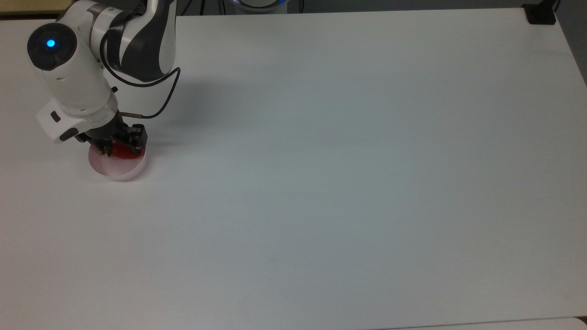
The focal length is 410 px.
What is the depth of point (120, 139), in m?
0.818
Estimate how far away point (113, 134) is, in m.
0.770
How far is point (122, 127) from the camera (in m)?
0.791
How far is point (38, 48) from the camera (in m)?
0.570
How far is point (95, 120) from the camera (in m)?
0.698
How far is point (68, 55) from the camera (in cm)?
57.2
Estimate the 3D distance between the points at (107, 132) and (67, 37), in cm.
21.7
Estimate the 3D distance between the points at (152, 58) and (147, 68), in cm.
1.9
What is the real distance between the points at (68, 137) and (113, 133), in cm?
8.4
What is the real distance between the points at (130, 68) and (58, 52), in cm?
10.6
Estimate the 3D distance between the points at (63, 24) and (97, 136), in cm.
23.0
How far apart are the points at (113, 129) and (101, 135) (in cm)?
2.6
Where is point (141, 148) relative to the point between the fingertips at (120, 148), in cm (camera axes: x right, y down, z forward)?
4.7, 0.0, -0.6
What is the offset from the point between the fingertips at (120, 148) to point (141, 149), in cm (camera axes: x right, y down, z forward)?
4.7, 0.1, -0.6
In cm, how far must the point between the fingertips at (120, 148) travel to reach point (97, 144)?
5.0
